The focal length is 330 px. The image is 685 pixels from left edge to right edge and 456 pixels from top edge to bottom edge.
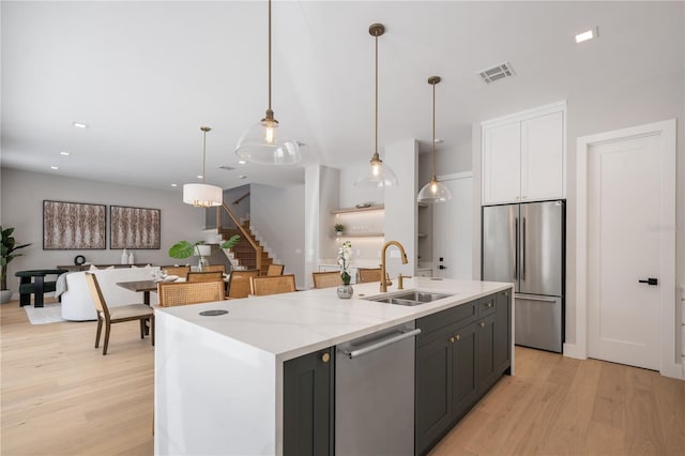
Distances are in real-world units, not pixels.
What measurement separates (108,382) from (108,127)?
3.60 meters

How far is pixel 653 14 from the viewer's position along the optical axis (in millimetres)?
2453

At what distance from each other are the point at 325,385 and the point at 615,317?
12.4ft

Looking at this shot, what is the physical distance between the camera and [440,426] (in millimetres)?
2068

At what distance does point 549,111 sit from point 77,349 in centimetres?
631

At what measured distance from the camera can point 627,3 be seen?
235cm

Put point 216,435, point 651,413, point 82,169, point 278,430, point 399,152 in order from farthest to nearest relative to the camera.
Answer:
point 82,169 > point 399,152 > point 651,413 > point 216,435 > point 278,430

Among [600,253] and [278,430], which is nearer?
[278,430]

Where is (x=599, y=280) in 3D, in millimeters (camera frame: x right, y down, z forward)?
(2848, 586, 3693)

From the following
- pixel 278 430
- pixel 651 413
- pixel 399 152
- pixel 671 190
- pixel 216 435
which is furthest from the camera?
pixel 399 152

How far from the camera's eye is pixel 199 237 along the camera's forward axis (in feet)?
35.3

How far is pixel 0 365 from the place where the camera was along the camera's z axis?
3.47 meters

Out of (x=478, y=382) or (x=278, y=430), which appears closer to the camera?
(x=278, y=430)

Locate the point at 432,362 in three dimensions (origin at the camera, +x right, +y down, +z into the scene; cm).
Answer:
(54, 80, 199)

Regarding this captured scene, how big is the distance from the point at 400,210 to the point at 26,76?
15.6 feet

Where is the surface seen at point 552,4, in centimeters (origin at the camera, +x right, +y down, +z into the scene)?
(149, -158, 236)

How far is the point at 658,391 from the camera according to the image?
2893 millimetres

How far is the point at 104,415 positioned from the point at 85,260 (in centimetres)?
782

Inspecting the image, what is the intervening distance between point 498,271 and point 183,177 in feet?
24.0

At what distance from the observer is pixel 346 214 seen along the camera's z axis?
7.09 m

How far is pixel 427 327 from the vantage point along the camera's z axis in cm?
196

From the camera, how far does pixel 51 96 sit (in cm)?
382
